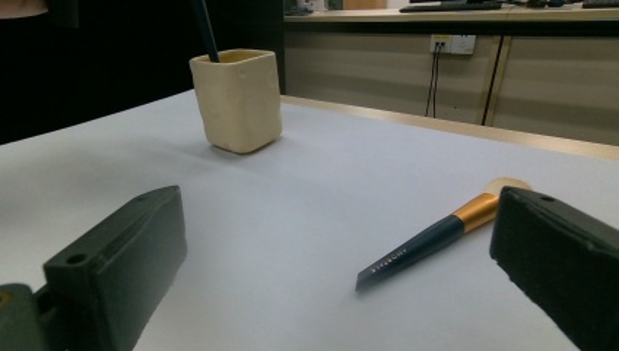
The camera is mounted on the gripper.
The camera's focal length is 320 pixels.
### I'd like the distance from the camera to the point at x=298, y=255. I need it in centimetres. No need to be exact. Reply in plain English.
That's 23 cm.

### What's the front-to-back distance from the point at x=584, y=40 to the point at x=483, y=54, relative to the camera in centimetres? No need to be exact. Reply in plain English.
By about 18 cm.

### What's the difference between how far the point at x=435, y=192 is and how far the point at x=389, y=265 is from the camera in centimetres? No need to be exact. Reply in plain English.
About 9 cm.

### Depth-wise, the point at x=251, y=73 or the point at x=381, y=220: which comes first? Reply in plain English.
The nearer one is the point at x=381, y=220.

